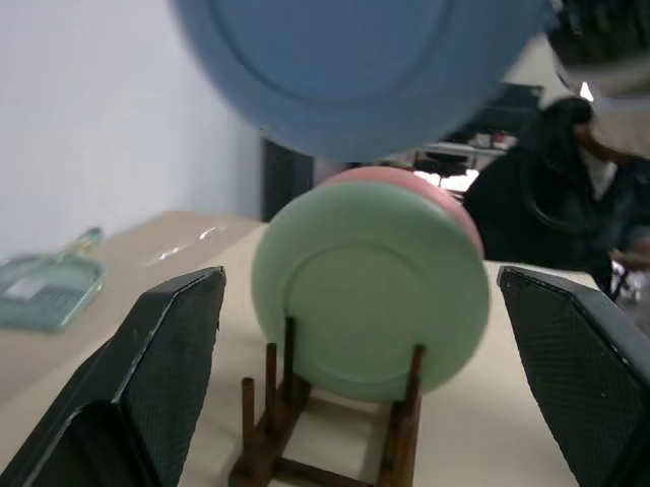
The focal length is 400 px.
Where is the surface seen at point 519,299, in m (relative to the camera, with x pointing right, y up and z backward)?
(0.045, -0.013, -0.093)

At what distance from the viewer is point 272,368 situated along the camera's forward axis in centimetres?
27.8

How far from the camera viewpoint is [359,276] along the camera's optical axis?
285 millimetres

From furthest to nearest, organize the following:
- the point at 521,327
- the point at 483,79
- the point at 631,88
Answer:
the point at 631,88 → the point at 483,79 → the point at 521,327

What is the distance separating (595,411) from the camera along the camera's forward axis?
67 mm

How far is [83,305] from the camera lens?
1.528ft

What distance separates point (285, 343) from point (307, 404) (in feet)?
0.245

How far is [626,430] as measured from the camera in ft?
0.203

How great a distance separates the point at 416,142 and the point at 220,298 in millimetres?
135

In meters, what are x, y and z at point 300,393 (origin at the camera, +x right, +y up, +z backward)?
(-0.021, -0.126, -0.342)

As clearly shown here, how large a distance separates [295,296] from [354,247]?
0.209 ft

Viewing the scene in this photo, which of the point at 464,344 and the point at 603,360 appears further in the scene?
the point at 464,344

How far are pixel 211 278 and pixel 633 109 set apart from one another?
0.846 ft

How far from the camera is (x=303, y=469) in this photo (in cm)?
27.8

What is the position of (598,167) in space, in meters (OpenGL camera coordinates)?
(0.654, 0.188, -0.945)

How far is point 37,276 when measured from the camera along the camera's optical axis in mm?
488

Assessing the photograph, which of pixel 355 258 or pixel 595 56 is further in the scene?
pixel 355 258

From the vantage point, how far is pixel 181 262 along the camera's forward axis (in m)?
0.609

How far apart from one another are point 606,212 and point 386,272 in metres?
0.989

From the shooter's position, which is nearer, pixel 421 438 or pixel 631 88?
pixel 631 88

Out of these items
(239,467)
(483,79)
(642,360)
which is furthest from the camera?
(239,467)

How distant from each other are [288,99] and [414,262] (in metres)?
0.136

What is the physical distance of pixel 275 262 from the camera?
301 mm
